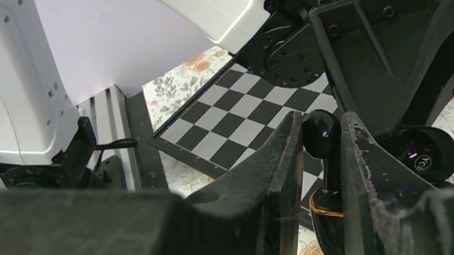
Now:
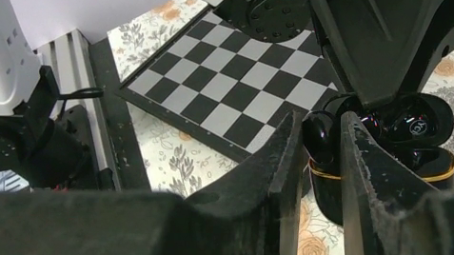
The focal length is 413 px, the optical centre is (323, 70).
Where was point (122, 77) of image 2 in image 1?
[155, 127]
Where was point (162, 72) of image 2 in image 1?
[192, 121]
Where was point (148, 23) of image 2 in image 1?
[180, 75]
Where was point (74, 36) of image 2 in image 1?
[112, 91]
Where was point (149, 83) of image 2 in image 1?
[181, 131]
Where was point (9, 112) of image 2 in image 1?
[48, 161]
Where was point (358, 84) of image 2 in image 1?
moved
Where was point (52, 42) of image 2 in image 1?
[92, 98]
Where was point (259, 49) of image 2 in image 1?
[284, 94]
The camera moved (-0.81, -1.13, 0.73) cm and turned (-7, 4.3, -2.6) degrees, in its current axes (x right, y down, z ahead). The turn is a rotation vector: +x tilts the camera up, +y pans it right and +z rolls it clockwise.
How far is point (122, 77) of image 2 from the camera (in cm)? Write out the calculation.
Match in image 1: (155, 127)
Lens distortion: small
With the camera's turn undone = (155, 127) rotated by (7, -4.3, 2.6) degrees = (118, 69)
Shift in y = 69 - 77 = -8 px, too small to triangulate
Estimated depth ≈ 58.8 cm
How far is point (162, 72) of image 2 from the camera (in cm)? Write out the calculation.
Match in image 1: (192, 121)
Lens distortion: small
With the camera's turn undone = (192, 121) rotated by (7, -4.3, 2.6) degrees = (157, 64)
Shift in y = 64 - 72 = -8 px, too small to triangulate
Estimated depth ≈ 54.3 cm
